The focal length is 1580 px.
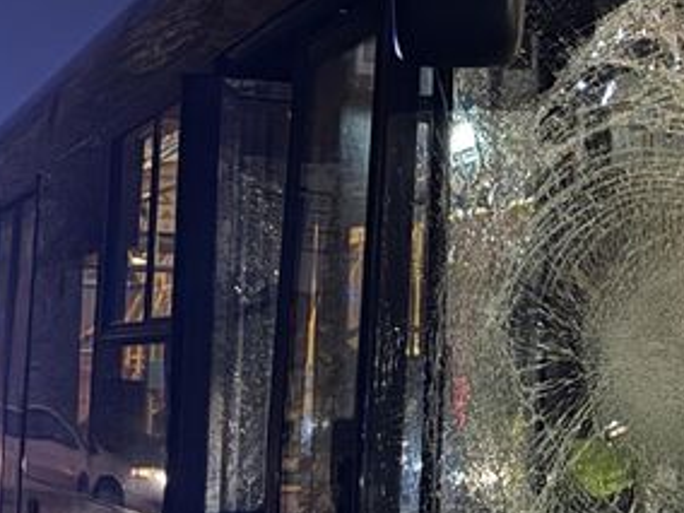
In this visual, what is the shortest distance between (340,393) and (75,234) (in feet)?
10.1

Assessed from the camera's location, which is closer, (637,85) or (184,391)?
(637,85)

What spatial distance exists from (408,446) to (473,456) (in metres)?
0.12

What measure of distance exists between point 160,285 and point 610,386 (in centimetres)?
232

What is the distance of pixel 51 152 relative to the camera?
7.03m

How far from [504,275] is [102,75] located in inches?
146

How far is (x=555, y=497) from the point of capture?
2.85 metres

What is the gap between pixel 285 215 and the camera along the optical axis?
12.7ft

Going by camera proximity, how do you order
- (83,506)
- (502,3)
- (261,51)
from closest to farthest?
(502,3), (261,51), (83,506)

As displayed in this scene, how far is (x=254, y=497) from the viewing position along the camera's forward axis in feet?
14.3

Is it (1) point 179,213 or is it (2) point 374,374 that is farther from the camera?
(1) point 179,213

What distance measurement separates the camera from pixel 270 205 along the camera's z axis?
435cm

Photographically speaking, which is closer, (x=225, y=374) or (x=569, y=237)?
(x=569, y=237)

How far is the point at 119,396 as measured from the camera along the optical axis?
212 inches

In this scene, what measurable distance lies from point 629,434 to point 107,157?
3441 mm

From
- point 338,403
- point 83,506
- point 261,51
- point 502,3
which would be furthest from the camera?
point 83,506

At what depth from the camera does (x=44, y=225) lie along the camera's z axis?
7004 millimetres

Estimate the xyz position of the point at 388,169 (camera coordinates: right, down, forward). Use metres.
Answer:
(0.09, -0.16, 2.99)

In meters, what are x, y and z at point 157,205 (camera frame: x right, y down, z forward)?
(-0.59, -0.16, 5.15)

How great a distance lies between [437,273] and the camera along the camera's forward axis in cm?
292

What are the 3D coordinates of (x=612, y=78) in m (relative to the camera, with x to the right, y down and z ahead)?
(0.50, -0.33, 2.92)

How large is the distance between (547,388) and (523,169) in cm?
41

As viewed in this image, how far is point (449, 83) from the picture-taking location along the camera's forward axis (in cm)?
295
